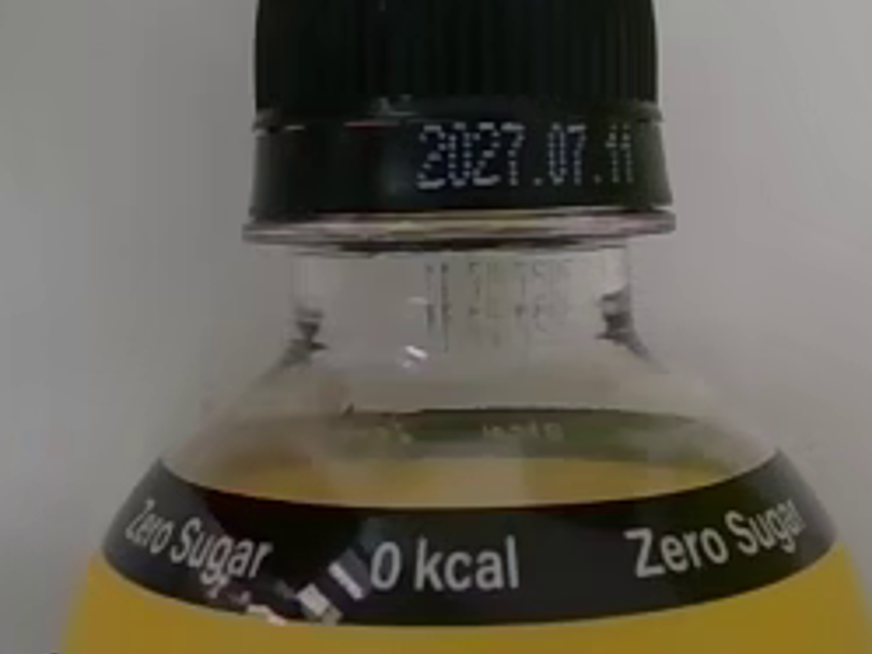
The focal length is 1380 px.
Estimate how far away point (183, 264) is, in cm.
15.5
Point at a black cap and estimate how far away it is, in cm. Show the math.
Location: (393, 71)
Endpoints: (256, 77), (655, 66)
Apparent size = sqrt((655 - 256)**2 + (77 - 66)**2) = 399 px
True size ~ 3.3 cm
Distance from the camera = focal length * true size / apparent size = 1380 * 3.3 / 399 = 11.4 cm
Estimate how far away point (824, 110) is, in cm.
17.6
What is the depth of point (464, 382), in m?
0.106
